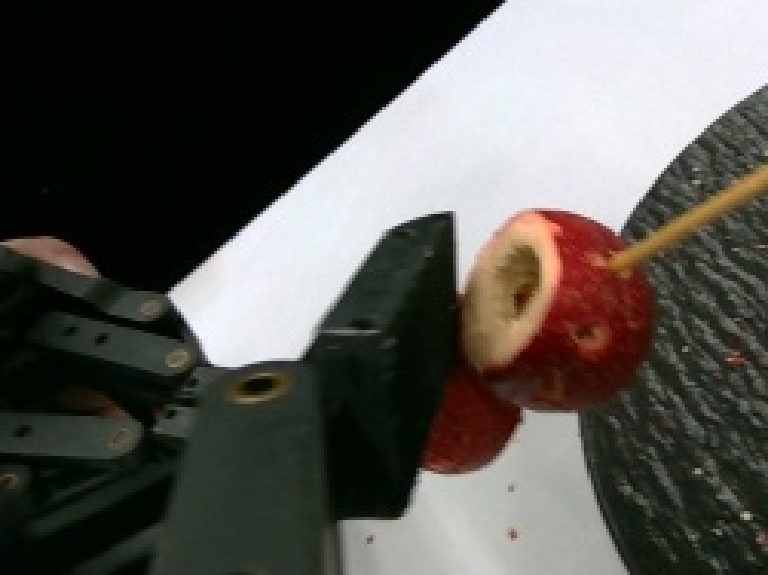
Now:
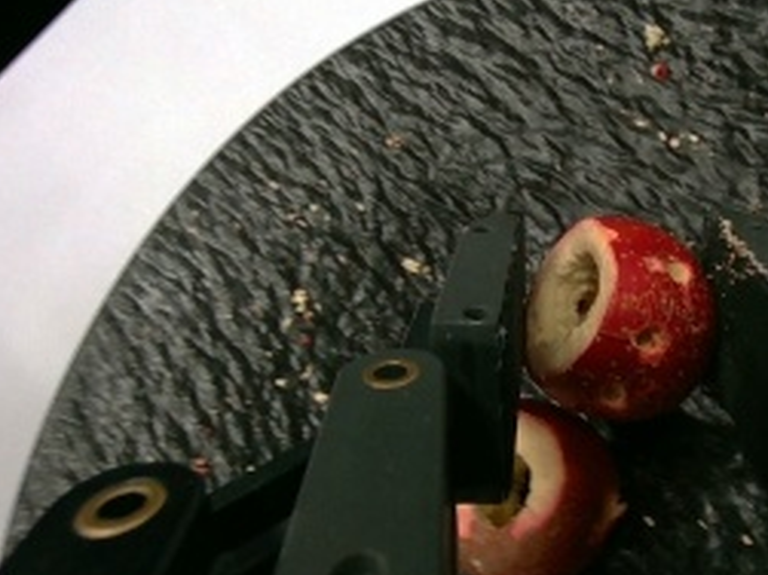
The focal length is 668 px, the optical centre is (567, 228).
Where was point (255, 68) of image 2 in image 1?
[680, 80]
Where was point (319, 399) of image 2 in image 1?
out of view
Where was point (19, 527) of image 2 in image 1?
hidden
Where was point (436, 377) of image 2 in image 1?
on the gripper
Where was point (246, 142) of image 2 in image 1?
[738, 121]
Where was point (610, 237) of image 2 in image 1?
moved
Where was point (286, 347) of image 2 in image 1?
out of view
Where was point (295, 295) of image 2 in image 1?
out of view
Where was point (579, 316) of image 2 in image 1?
moved
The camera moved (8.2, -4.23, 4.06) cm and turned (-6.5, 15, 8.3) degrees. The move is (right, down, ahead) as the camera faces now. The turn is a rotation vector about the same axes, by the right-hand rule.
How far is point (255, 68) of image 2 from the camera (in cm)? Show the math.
Match in image 1: (680, 80)
Lens distortion: small
Corrected for the turn = (680, 80) rotated by (6.5, -15, -8.3) degrees = (476, -3)
Shift in x = 476 − 255 = 221 px
Pixels from centre = 476 − 567 = -91 px
Depth = (focal length × move right − pixels from centre × move ahead) / shift = (668 × 8.2 − (-91) × 4.06) / 221 = (5477.6 − (-369.46)) / 221 = 5847.06 / 221 = 26.5 cm
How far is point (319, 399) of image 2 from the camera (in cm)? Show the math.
Match in image 1: out of view, so can't triangulate
Estimated depth ≈ 14.6 cm
